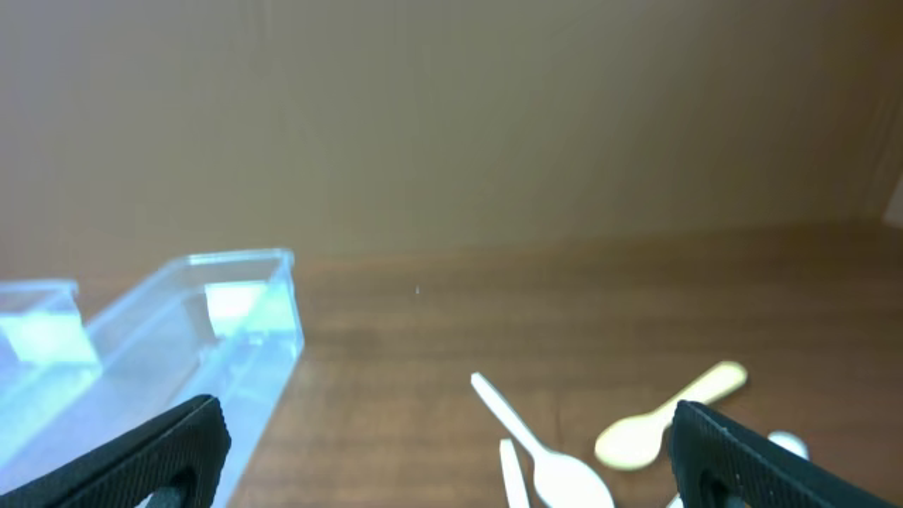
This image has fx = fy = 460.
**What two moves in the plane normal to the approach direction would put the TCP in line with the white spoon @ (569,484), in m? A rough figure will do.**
The offset is 0.08 meters right and 0.19 meters down.

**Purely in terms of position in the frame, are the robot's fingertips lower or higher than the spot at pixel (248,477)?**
In the frame, the robot's fingertips appear higher than the spot at pixel (248,477).

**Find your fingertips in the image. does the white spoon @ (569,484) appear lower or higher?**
The white spoon @ (569,484) is lower in the image.

